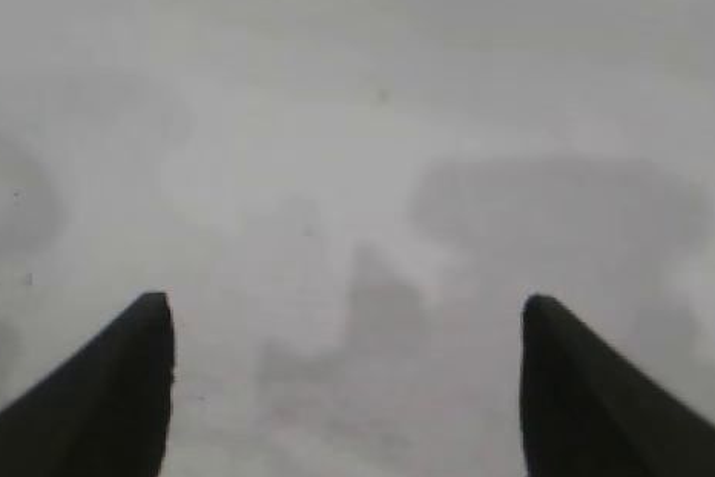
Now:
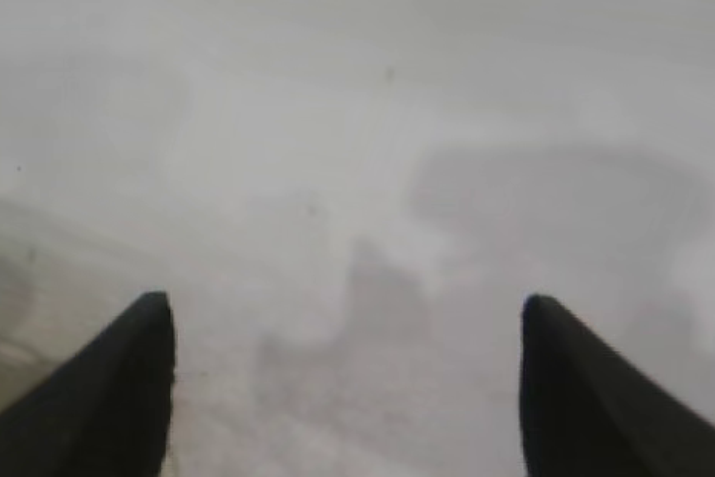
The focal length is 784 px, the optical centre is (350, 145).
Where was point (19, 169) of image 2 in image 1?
[18, 187]
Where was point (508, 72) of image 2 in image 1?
[500, 87]
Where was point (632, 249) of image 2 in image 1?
[624, 258]
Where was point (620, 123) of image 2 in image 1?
[610, 135]
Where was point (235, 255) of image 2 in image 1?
[233, 269]
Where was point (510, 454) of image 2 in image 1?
[507, 464]
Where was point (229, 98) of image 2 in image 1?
[226, 115]
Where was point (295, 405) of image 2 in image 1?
[293, 418]
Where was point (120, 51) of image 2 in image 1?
[118, 69]
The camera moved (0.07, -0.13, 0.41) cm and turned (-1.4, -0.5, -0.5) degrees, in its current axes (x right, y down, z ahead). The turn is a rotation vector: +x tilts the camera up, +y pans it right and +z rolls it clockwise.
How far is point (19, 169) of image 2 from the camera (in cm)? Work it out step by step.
In image 1: (18, 187)
Lens distortion: small
Corrected for the turn = (18, 187) rotated by (1.4, 0.5, 0.5) degrees = (26, 165)
Shift in x = 26 − 19 = 7 px, too small to triangulate
Depth ≈ 27.7 cm
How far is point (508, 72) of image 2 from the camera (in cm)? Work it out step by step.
In image 1: (500, 87)
Lens distortion: small
Corrected for the turn = (500, 87) rotated by (1.4, 0.5, 0.5) degrees = (508, 69)
Shift in y = 69 − 72 = -3 px, too small to triangulate
Depth ≈ 23.8 cm
